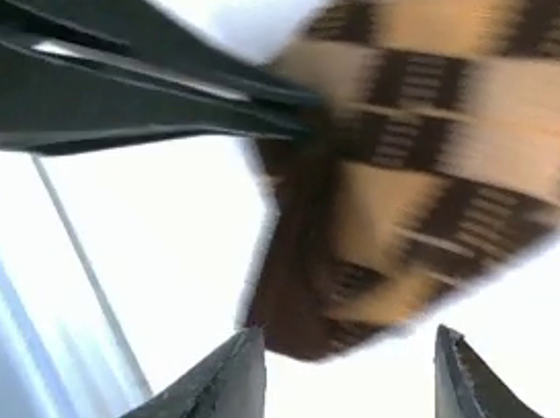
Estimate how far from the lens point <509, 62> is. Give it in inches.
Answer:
About 7.0 inches
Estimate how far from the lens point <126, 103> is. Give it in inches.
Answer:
About 7.2 inches
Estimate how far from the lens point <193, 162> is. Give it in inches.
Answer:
About 11.5 inches
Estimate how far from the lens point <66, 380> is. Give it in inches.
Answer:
About 15.9 inches
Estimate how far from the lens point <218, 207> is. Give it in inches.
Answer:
About 11.4 inches
